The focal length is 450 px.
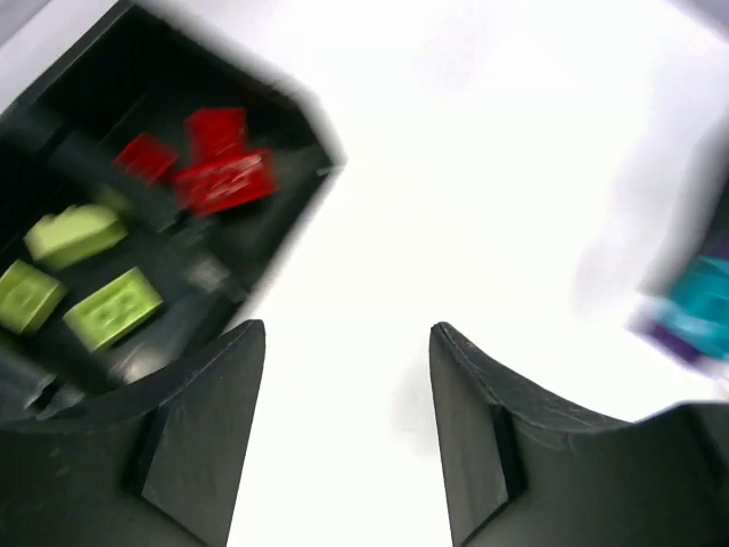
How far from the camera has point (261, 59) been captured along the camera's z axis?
390 mm

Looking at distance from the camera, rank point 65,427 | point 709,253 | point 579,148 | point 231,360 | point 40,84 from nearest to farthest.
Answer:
point 65,427 → point 231,360 → point 709,253 → point 40,84 → point 579,148

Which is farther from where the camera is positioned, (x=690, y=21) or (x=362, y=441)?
(x=690, y=21)

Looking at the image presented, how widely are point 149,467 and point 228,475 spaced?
0.148 feet

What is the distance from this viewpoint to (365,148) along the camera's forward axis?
0.393m

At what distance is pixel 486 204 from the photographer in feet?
1.337

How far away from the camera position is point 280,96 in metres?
0.304

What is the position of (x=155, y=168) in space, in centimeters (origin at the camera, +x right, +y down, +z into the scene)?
(-15.0, -8.2, 32.5)

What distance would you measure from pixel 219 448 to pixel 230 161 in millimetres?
255

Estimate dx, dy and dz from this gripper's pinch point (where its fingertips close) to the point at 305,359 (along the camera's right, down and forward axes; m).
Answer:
(-0.037, 0.044, 0.195)

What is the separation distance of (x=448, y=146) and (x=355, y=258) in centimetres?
14.2

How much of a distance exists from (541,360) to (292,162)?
0.888ft

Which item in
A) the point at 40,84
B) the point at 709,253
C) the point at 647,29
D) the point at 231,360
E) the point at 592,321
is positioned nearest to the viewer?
the point at 231,360

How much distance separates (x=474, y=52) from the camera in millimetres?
440

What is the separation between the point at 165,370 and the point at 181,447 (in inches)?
0.84

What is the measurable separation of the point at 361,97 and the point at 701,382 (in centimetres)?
41.5

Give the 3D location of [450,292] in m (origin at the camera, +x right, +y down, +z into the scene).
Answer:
(0.077, 0.010, 0.382)

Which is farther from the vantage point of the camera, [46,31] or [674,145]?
[674,145]

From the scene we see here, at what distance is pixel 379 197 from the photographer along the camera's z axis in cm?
38.6

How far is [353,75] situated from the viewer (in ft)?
1.333

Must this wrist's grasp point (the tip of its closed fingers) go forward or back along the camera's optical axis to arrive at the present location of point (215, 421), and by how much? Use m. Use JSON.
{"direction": "back", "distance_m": 0.047}

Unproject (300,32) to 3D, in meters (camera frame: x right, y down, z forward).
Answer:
(-0.055, -0.227, 0.404)

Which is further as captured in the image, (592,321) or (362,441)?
(592,321)

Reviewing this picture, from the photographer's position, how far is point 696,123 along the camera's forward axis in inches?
19.09

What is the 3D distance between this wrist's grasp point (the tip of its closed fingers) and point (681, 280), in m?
0.142

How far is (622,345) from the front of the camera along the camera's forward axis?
40.7cm

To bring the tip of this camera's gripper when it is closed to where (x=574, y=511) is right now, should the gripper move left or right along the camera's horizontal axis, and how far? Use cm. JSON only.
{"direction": "right", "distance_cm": 3.2}
